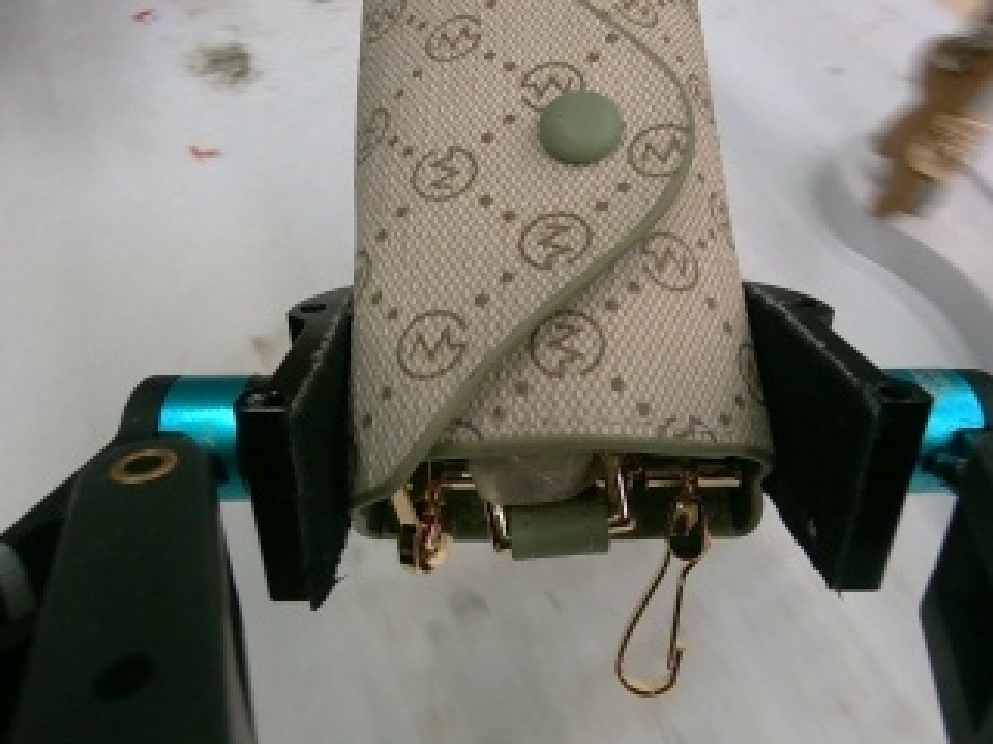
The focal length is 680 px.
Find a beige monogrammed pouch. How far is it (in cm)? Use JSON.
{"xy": [550, 339], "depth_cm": 8.7}
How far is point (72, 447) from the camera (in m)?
0.18
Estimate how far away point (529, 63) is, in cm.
9.8
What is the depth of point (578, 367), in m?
0.09
